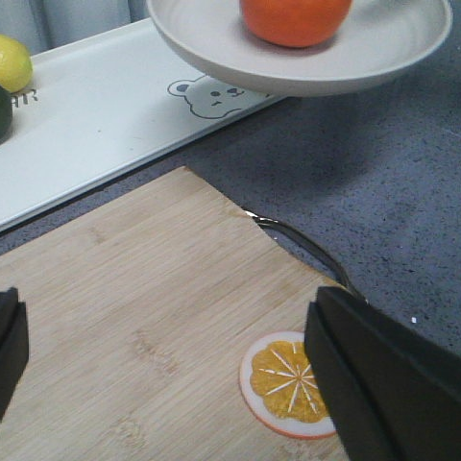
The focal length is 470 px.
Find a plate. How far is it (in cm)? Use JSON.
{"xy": [385, 36], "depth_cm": 32.9}
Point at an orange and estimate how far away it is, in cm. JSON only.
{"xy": [289, 23], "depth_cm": 30.7}
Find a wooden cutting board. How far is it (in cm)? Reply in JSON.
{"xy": [150, 293], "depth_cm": 29.5}
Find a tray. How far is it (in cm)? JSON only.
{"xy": [111, 100], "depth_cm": 49.7}
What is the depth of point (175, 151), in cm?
42.9
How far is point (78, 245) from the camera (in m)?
0.329
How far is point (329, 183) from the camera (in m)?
0.378
